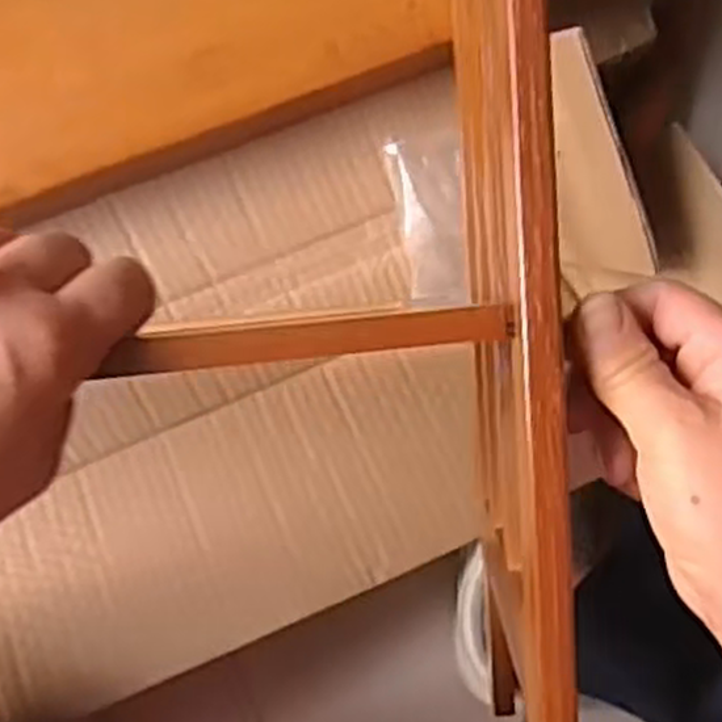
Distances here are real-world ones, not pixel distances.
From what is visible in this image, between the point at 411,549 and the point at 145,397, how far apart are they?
191mm

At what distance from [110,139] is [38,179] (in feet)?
0.138

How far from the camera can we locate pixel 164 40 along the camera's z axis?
60.0cm

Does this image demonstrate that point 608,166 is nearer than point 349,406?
Yes

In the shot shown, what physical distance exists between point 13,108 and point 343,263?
0.196 m

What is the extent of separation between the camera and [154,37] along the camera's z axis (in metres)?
0.599

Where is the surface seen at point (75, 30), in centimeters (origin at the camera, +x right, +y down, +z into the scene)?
(-14.6, -17.3, 59.7)

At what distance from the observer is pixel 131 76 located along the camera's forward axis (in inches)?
23.45

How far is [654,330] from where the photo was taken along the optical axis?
1.114ft

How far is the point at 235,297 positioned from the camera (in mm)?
667

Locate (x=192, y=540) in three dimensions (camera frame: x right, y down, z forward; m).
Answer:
(-0.098, 0.108, 0.640)

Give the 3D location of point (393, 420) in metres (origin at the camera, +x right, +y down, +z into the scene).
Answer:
(0.021, 0.038, 0.651)

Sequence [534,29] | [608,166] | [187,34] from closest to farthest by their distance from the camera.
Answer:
[534,29] → [608,166] → [187,34]

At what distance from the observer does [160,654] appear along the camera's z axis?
0.620 metres

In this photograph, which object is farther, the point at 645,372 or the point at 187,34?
the point at 187,34

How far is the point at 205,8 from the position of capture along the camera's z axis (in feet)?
1.977

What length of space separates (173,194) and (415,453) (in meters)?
0.206

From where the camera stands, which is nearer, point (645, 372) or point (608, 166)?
point (645, 372)

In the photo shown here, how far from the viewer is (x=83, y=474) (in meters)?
0.663

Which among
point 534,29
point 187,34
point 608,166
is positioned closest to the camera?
point 534,29

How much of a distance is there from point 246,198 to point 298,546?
0.210 m

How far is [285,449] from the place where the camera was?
2.154ft

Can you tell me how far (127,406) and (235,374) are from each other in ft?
0.219
